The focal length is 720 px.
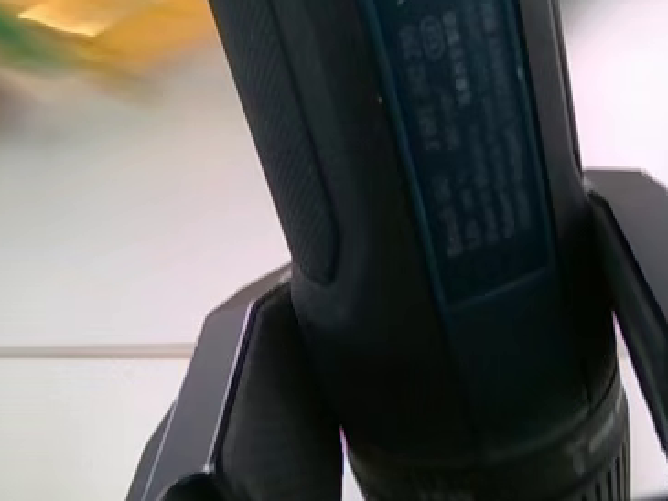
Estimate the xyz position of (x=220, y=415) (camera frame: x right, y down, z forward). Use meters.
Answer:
(-0.010, 0.015, 0.066)

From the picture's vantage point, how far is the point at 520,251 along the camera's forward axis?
0.068 meters

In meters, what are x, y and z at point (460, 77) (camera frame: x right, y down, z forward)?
(0.011, -0.015, 0.060)

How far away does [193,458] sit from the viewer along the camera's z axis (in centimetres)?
6.3

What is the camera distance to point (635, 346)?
0.065m

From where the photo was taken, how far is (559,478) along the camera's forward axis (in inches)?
3.08

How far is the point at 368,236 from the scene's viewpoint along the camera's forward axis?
2.60 inches

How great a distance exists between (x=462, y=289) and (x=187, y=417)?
28 mm

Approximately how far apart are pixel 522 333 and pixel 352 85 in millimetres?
30

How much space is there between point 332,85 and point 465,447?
0.040 meters

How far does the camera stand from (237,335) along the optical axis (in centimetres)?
7.4

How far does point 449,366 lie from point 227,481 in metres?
0.023

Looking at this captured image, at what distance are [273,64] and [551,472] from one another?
5.2 cm

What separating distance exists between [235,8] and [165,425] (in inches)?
1.52

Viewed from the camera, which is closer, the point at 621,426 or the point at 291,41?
the point at 291,41

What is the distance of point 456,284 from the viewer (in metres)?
0.067

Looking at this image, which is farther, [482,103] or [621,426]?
[621,426]

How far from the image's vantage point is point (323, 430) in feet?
0.267

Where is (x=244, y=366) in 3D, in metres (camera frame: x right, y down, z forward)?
(-0.008, 0.011, 0.071)

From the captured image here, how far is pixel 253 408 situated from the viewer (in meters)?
0.069
